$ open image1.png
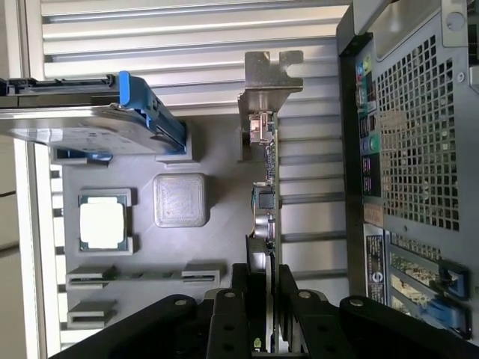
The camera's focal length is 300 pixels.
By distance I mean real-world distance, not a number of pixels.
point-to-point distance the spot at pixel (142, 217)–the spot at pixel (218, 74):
16.4 centimetres
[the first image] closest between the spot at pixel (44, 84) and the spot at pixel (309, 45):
the spot at pixel (44, 84)
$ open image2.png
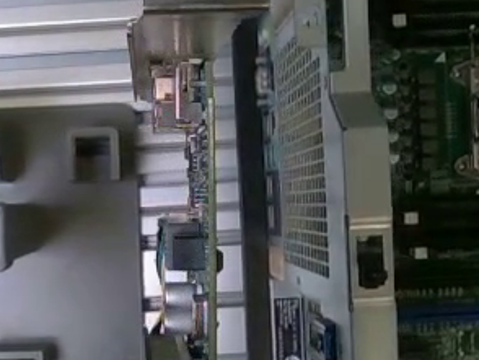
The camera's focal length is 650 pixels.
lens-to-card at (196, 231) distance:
16.5 centimetres
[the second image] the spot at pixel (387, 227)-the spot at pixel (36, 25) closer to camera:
the spot at pixel (387, 227)
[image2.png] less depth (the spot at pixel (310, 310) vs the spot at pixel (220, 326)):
the spot at pixel (310, 310)
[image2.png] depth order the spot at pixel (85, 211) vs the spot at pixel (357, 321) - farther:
the spot at pixel (85, 211)
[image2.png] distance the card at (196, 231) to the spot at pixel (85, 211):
24.4 centimetres
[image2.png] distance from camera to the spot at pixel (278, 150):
36.1 centimetres
